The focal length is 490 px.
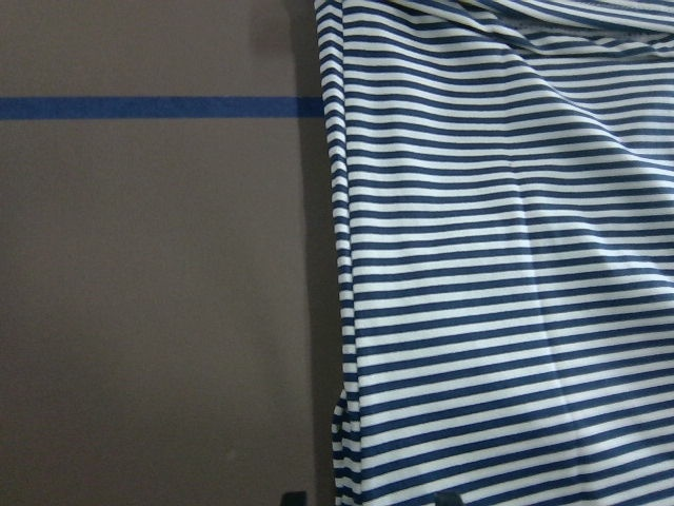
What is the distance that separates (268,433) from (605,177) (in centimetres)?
18.4

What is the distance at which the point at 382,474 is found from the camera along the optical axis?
17.6cm

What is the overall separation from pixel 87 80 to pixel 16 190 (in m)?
0.053

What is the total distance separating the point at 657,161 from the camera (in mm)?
230

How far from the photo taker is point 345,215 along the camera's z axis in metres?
0.194

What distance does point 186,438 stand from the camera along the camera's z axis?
0.575ft

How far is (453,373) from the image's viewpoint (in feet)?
0.629

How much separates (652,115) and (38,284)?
28.0 centimetres

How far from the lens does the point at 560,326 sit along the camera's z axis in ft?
0.679

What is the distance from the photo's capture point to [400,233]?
202mm

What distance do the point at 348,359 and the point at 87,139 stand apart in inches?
5.33

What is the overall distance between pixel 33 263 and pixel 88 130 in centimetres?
5.7

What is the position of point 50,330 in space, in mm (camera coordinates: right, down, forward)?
(-104, 27, 177)

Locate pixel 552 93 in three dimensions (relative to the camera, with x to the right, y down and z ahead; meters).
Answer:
(0.099, -0.075, 0.226)

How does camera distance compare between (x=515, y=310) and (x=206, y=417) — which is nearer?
(x=206, y=417)

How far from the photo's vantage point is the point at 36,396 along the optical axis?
0.171 metres

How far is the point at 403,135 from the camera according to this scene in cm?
21.0

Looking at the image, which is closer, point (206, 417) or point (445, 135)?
point (206, 417)

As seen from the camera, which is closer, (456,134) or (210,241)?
(210,241)

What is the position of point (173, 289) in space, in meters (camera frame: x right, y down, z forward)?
(-0.063, 0.013, 0.187)

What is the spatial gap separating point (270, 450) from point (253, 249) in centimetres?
7.6
